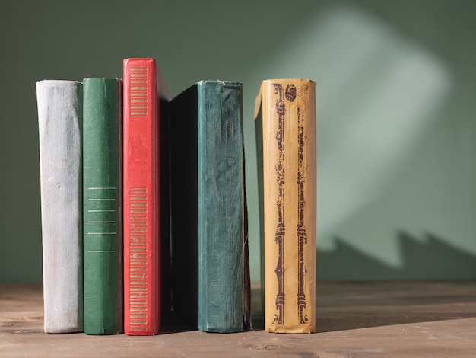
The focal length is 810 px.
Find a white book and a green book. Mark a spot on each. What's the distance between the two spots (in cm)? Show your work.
White book: at (61, 203), depth ≈ 66.3 cm
Green book: at (101, 204), depth ≈ 66.1 cm
Difference in the image plane ≈ 3.3 cm
Depth difference = 66.3 - 66.1 = 0.2 cm
Distance = √(difference in the image plane² + depth difference²) = √(3.3² + 0.2²) = 3.3 cm
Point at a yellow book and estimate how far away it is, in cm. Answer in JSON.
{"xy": [287, 202], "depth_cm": 66.0}
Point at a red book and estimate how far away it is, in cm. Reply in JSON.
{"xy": [141, 197], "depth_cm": 65.6}
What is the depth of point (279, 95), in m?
0.659
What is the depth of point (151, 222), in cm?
65.8
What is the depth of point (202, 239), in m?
0.665
